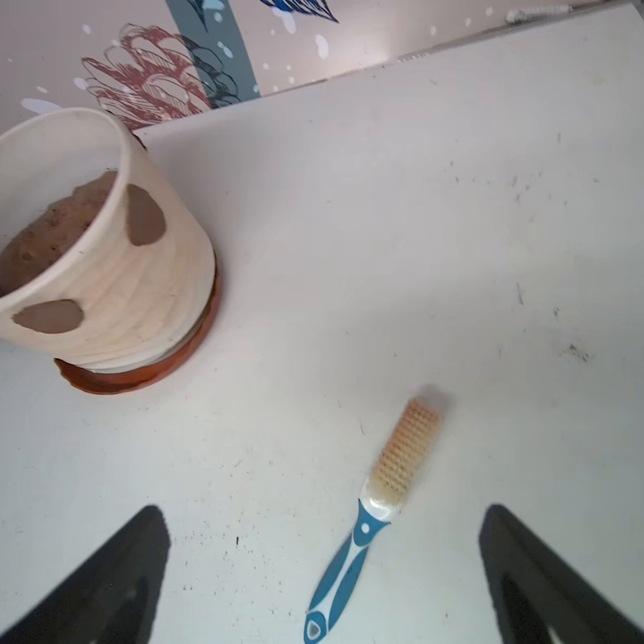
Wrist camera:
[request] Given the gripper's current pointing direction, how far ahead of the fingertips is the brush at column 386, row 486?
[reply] Approx. 133 mm.
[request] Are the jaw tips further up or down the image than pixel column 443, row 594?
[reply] Up.
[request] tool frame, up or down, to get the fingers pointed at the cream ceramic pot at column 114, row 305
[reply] Down.
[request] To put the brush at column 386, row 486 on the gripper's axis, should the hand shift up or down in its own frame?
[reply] Down.
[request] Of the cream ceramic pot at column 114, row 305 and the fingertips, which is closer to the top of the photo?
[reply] The cream ceramic pot at column 114, row 305.
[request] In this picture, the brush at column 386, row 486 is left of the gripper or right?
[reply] Right.
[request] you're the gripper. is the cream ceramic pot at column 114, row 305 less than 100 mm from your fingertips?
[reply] Nope.
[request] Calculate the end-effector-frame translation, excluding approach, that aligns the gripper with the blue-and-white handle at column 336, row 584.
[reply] Right: 10 mm; down: 211 mm.
